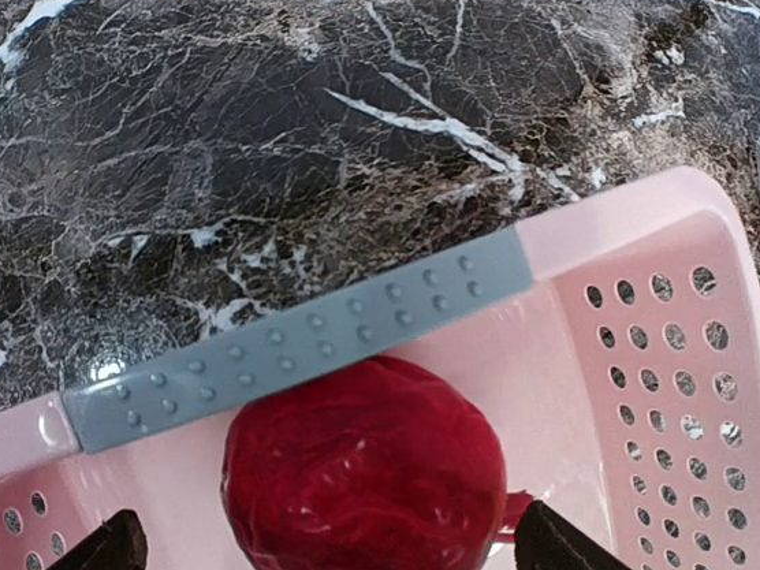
Checking alignment with the basket at column 599, row 324: does the arm go left or right?
A) right B) left
A) right
Is the red fruit at column 365, row 477 inside 3.6 centimetres of the manipulator's finger tips?
A) Yes B) No
A) Yes
Determine if the end effector, advanced 9.7 centimetres along its pointing direction, would still be short of the basket at column 599, row 324.
A) Yes B) No
B) No
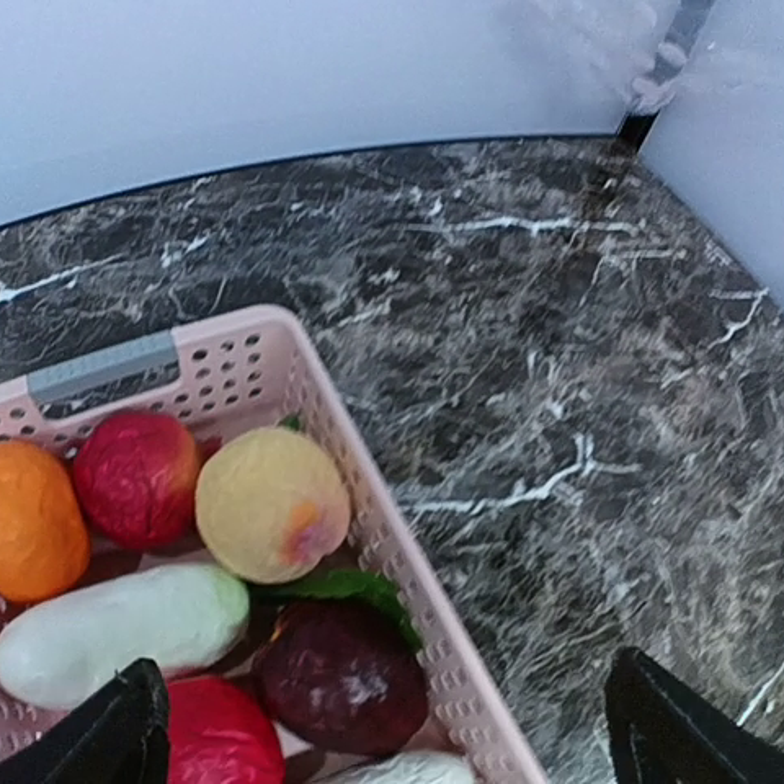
Checking alignment with the basket at column 247, row 366: does the arm go left or right?
A) right B) left
B) left
Is the slippery white vegetable at column 178, row 616 inside 11 centimetres of the manipulator's finger tips?
A) No B) Yes
A) No
Determine if the end effector, advanced 30 centimetres along its pointing direction, would still be short of the basket at column 247, row 366.
A) No B) Yes
A) No
